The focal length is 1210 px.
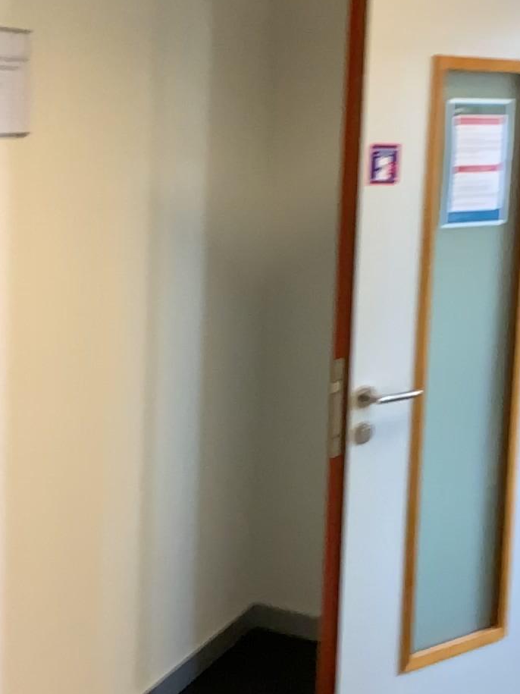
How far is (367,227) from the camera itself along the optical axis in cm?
267

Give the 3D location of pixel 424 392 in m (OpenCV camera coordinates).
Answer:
(0.40, 0.11, 2.96)

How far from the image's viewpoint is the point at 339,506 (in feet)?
9.30

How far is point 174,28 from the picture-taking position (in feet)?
10.1

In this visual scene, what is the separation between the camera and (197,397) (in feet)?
11.3

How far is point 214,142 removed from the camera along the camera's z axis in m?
3.36

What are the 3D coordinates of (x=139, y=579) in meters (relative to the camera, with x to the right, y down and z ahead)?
(-0.32, 0.62, 3.26)

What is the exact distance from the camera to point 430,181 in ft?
9.26

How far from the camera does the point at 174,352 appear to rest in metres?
3.29

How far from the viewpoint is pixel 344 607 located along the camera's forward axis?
2.87 meters

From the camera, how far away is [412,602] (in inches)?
121

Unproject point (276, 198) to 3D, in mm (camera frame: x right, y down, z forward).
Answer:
(51, -450, 3666)
